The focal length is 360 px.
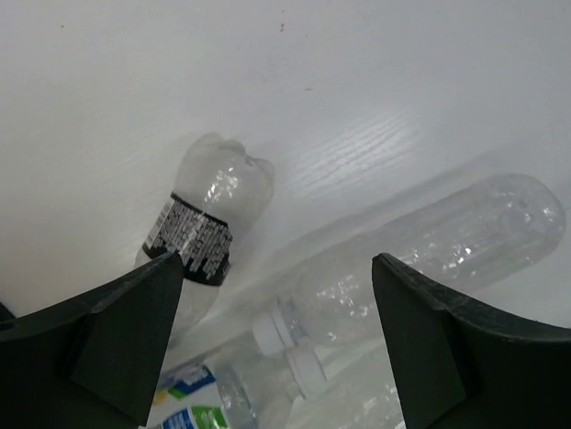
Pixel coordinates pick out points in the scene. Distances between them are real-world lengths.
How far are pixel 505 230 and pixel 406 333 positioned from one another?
8.77 inches

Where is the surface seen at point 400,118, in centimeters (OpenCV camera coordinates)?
(8.9, -7.5, 27.7)

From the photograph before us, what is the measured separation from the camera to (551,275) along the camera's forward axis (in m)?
0.28

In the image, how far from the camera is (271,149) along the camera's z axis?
26.9 centimetres

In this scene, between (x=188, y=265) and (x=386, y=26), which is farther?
(x=386, y=26)

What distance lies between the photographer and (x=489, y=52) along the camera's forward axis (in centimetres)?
28.3

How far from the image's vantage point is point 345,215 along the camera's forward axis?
272 millimetres

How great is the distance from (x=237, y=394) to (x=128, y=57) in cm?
24.3

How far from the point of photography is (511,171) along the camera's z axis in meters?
0.28

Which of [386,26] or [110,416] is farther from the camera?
[386,26]

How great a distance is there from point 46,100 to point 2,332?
245mm

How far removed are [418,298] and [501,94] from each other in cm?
25.9

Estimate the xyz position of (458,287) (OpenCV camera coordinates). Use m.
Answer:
(0.136, 0.058, 0.278)

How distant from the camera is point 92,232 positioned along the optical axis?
259 millimetres

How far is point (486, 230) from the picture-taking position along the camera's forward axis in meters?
0.28

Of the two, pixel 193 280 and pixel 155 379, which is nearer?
pixel 155 379

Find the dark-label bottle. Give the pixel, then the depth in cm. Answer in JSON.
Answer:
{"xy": [201, 233], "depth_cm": 21.1}

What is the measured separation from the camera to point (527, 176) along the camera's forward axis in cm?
28.4
